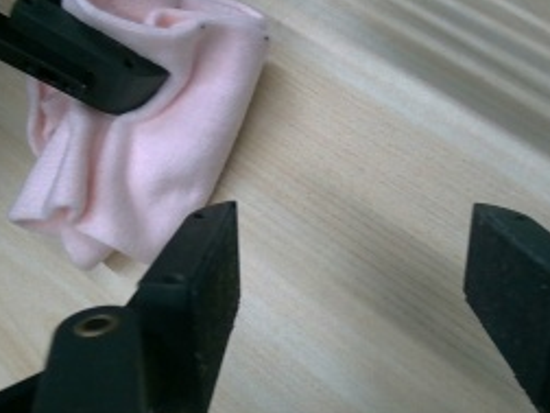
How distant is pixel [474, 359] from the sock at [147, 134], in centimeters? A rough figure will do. ~12 centimeters
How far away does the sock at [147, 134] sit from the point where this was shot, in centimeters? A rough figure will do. ~15 centimeters
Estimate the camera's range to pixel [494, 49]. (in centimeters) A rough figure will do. ~14 centimeters
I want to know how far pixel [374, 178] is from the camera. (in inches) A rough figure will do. ~6 inches
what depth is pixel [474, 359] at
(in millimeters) ~131 millimeters
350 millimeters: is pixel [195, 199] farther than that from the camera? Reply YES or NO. NO
